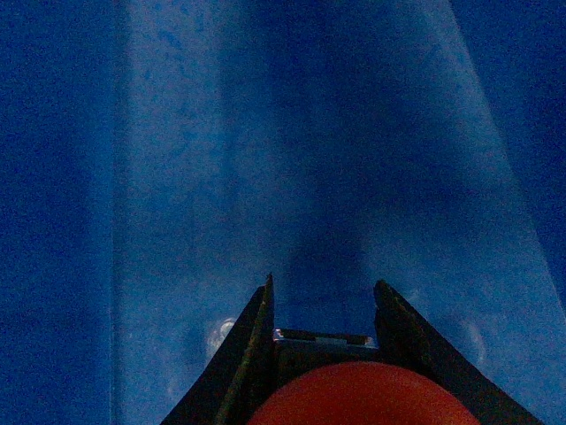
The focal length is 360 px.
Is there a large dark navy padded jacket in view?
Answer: Nope.
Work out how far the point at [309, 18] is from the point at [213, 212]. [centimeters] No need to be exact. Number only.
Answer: 19
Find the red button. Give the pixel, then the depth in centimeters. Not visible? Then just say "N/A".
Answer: [367, 396], 6 centimeters
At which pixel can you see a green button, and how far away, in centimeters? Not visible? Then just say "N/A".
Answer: N/A
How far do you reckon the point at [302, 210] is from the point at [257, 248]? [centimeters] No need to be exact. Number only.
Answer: 4
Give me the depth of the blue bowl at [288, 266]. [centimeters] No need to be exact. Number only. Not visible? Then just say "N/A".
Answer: N/A
